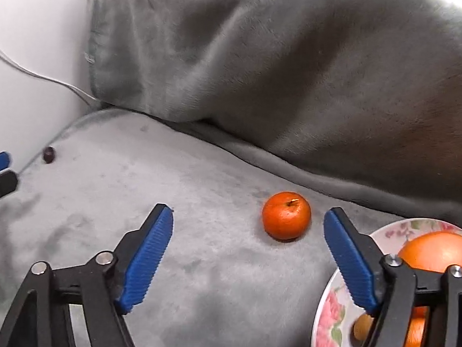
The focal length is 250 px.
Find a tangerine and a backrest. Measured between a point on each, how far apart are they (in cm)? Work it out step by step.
Tangerine: at (287, 215), depth ≈ 18.4 cm
Backrest: at (324, 52), depth ≈ 16.5 cm
Gap in the image plane ≈ 12.5 cm
Depth gap = 18.4 - 16.5 = 1.9 cm
Distance = √(gap in the image plane² + depth gap²) = √(12.5² + 1.9²) = 12.6 cm
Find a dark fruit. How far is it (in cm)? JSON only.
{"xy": [48, 154], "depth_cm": 27.4}
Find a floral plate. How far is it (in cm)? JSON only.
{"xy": [328, 344], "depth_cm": 11.1}
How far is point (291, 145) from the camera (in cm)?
24.3
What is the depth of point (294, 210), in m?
0.185
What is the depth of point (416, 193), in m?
0.186
